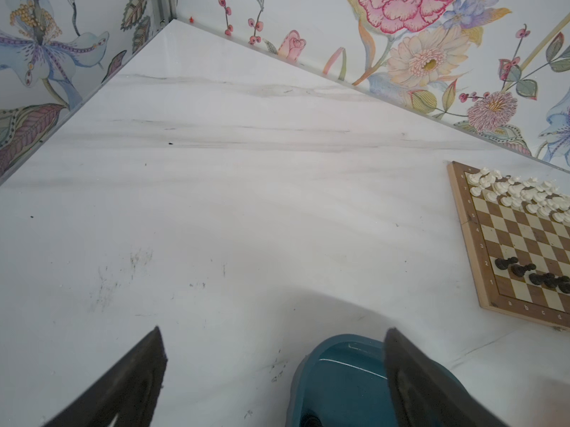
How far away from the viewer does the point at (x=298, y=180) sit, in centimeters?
roughly 36.1 cm

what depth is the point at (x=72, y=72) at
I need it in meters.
roughly 0.358 m

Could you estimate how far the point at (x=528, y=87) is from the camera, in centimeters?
roughly 49.2 cm

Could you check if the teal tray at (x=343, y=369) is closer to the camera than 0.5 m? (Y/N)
Y

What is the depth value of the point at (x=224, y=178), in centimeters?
roughly 33.2 cm

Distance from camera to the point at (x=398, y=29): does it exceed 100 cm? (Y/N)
N

